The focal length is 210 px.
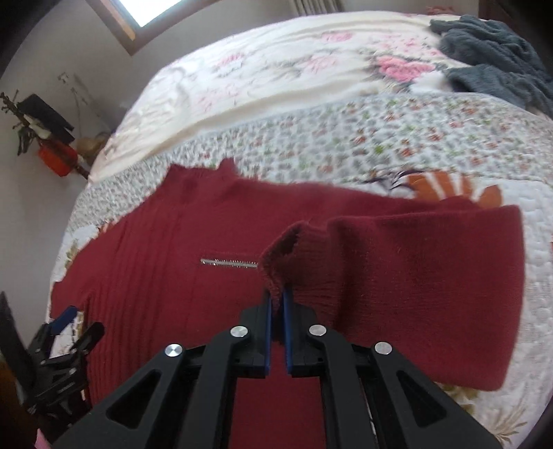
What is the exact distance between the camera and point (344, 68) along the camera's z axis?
1.079ft

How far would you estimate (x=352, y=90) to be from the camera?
0.28 meters

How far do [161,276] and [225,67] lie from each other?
2.354 feet

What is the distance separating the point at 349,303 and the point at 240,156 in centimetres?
27.0

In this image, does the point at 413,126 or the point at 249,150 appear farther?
the point at 249,150

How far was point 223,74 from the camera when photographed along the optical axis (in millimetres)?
534

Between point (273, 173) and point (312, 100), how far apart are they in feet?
0.55

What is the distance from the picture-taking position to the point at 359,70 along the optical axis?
309mm

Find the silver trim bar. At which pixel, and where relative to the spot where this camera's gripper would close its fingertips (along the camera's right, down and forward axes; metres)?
[229, 263], offset (-0.052, -0.006, 0.093)

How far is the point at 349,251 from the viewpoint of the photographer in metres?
0.15

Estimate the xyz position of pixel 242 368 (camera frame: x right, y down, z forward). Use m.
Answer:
(-0.012, 0.048, 0.064)

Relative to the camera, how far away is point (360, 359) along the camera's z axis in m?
0.07

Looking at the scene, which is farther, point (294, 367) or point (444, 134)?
point (444, 134)

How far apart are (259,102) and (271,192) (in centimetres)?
25.0

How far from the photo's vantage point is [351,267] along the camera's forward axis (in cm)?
14.4

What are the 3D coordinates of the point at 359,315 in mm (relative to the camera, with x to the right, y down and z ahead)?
(61, 60, 142)

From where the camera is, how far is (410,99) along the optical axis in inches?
8.95

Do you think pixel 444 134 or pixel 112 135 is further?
pixel 112 135
